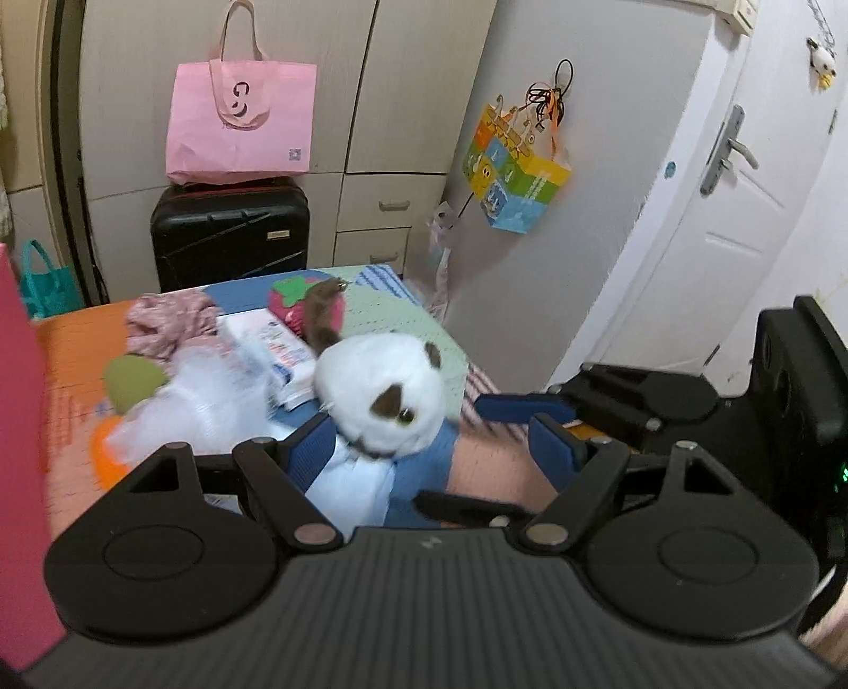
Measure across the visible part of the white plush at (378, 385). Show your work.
Actual size ≈ 7.5 cm
Opposite edges: (352, 336), (415, 452)
Size in the image = √((415 - 352)² + (452 - 336)²) = 132 px
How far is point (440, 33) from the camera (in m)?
0.836
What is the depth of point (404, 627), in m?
0.037
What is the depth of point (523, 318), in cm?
98.4
